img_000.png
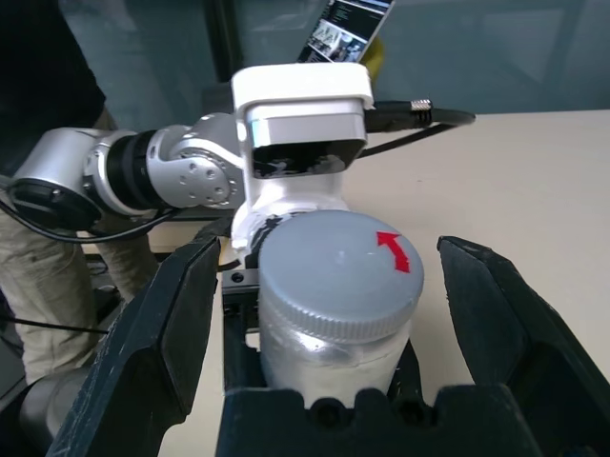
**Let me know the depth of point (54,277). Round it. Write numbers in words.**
fifty-nine centimetres

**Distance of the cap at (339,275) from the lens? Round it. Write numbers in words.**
ten centimetres

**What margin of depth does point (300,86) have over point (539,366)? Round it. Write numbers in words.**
four centimetres

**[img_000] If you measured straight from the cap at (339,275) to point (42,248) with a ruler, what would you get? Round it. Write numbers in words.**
sixty centimetres

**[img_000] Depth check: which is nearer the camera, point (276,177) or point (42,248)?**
point (276,177)

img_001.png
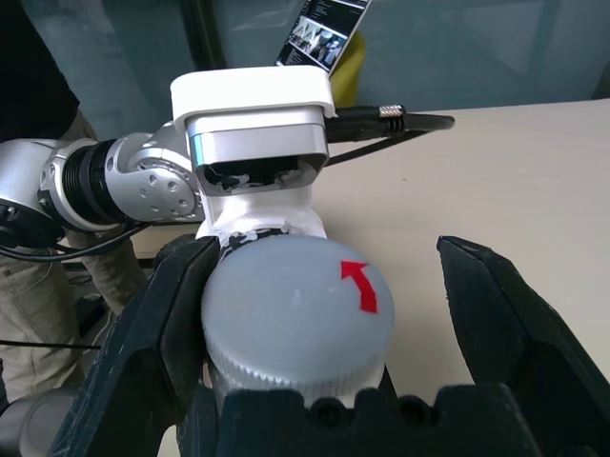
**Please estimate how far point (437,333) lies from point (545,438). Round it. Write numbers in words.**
twenty-two centimetres

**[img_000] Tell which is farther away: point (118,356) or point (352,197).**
point (352,197)

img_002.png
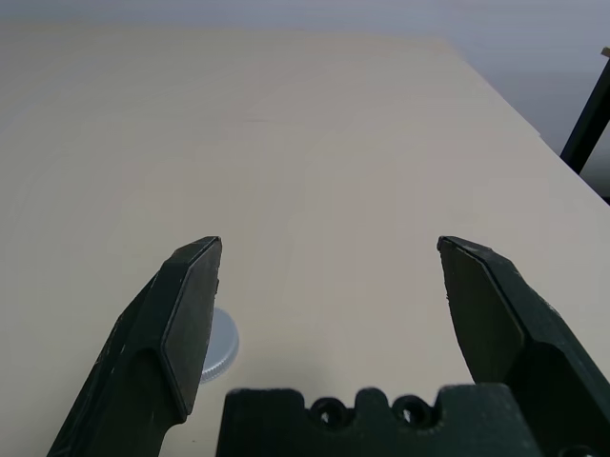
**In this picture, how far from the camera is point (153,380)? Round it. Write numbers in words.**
eight centimetres

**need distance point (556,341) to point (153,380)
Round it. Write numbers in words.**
eight centimetres

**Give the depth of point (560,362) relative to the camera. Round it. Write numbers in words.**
seven centimetres

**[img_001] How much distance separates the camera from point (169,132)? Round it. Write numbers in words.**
twenty centimetres

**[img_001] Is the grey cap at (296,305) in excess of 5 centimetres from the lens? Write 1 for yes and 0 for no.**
1

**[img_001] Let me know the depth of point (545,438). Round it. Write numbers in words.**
seven centimetres

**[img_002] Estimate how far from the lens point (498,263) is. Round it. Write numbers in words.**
ten centimetres

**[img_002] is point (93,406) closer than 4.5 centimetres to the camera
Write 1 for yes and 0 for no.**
0

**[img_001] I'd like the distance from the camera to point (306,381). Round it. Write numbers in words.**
eight centimetres

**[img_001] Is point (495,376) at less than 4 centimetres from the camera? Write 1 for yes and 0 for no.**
0

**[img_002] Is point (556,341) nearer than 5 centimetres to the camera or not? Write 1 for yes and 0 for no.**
0

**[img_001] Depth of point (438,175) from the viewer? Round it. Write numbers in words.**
forty-five centimetres

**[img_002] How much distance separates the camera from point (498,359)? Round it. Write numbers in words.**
eight centimetres

